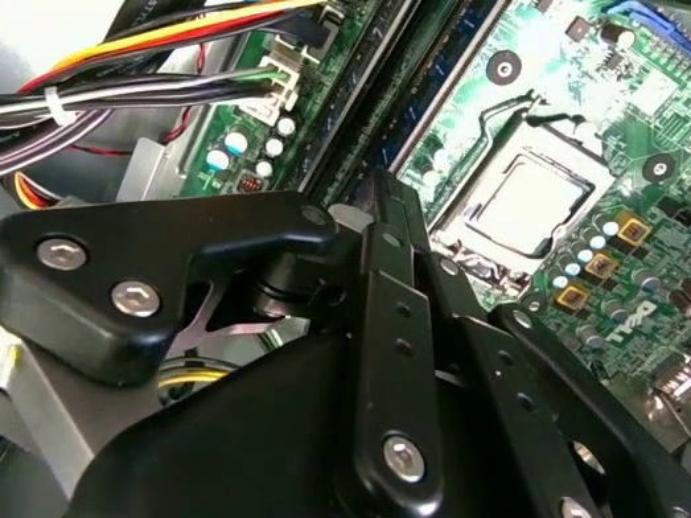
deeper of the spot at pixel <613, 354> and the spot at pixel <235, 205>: spot at pixel <613, 354>
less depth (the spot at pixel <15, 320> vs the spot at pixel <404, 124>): spot at pixel <15, 320>
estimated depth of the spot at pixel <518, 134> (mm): 183
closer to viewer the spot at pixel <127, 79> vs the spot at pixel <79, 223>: spot at pixel <79, 223>
